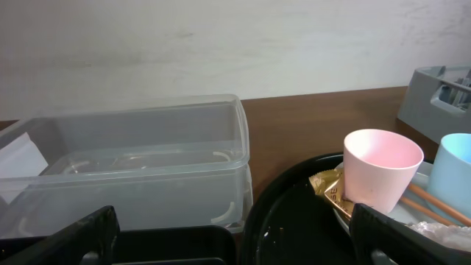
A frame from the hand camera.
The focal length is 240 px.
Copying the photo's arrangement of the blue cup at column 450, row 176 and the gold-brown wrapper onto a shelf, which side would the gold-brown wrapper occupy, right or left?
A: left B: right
A: left
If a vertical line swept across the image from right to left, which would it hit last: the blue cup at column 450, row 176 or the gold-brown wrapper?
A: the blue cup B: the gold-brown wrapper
B: the gold-brown wrapper
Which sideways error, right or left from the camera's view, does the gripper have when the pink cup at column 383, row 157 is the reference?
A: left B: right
A: left
